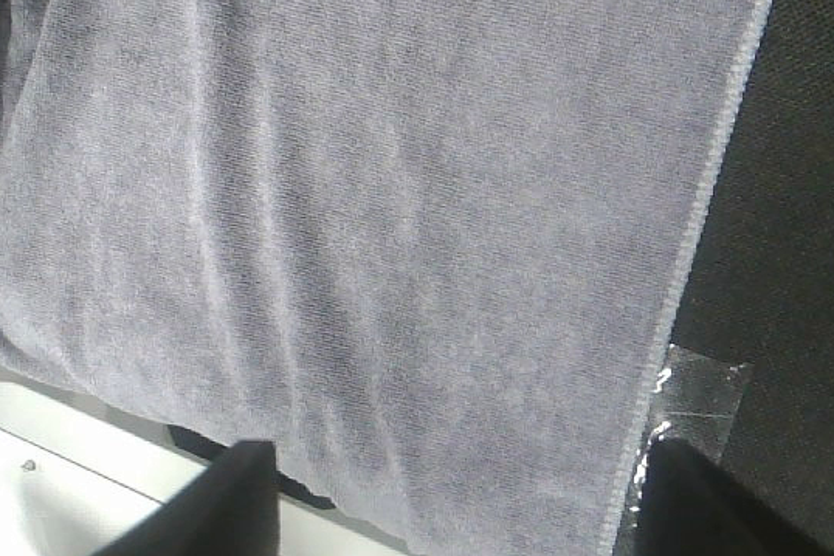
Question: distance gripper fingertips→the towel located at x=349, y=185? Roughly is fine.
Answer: about 19 centimeters

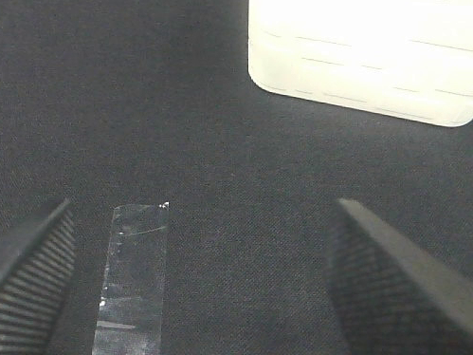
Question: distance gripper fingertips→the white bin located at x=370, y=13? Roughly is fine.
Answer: about 27 centimeters

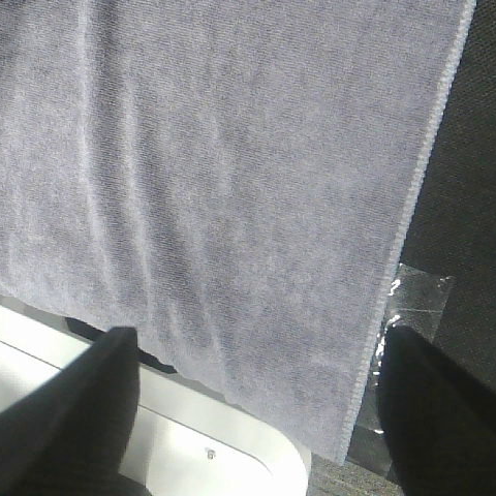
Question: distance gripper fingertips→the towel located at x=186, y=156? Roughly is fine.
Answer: about 19 centimeters

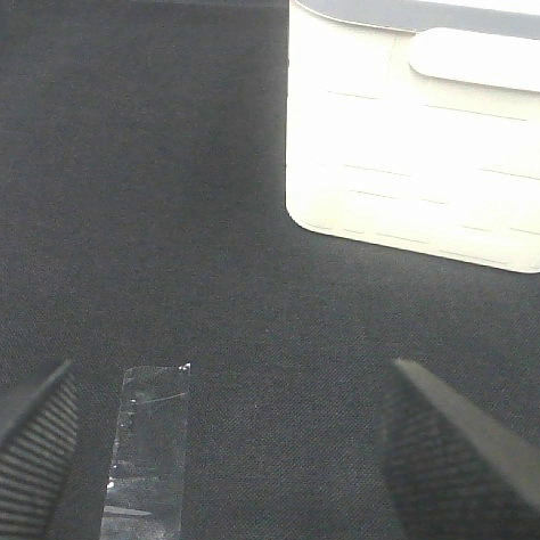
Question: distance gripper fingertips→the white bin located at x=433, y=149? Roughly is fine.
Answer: about 28 centimeters

